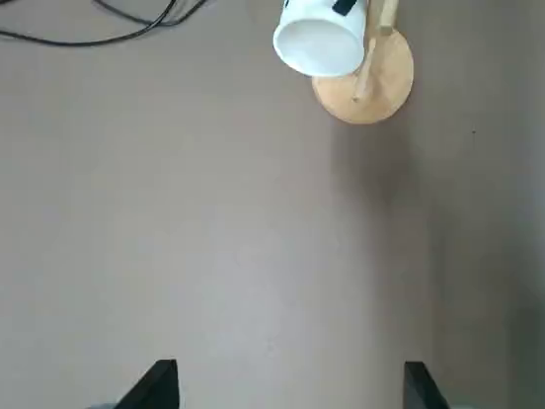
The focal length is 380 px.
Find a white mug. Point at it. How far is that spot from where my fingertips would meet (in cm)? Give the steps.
Where the fingertips would meet: pixel (293, 366), depth ≈ 15.6 cm
White mug: pixel (319, 34), depth ≈ 37.0 cm
Ahead = object depth - fingertip depth = 37.0 - 15.6 = 21.4 cm
Right of the fingertips ≈ 1.4 cm
Down from the fingertips ≈ -25.3 cm
Distance = sqrt(ahead^2 + right^2 + down^2) = sqrt(21.4^2 + 1.4^2 + (-25.3)^2) = 33.2 cm
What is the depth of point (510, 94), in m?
0.570
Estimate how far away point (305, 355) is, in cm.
61.4
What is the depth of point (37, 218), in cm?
59.5
